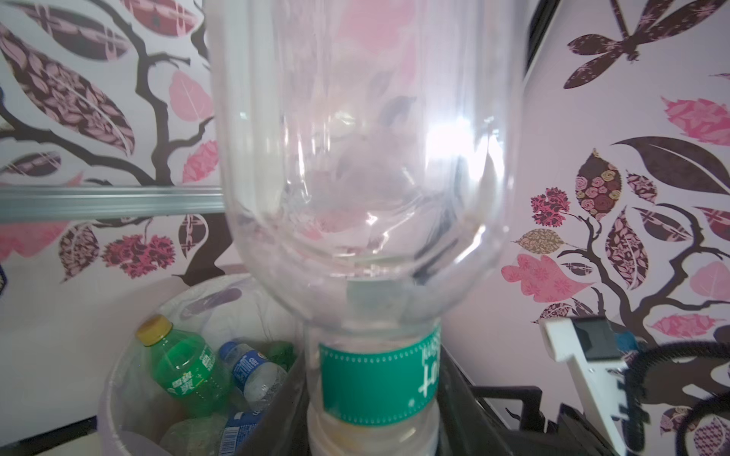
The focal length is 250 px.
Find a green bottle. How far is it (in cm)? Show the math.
Location: (186, 368)
Endpoints: (143, 323), (226, 407)
Apparent size = √((226 − 143)² + (407 − 323)²) = 118 px
Actual size ≈ 16.2 cm
Depth = focal length × actual size / apparent size = 250 × 16.2 / 118 = 34.3 cm
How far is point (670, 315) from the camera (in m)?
0.450
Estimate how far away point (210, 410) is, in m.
0.354
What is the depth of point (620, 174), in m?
0.494
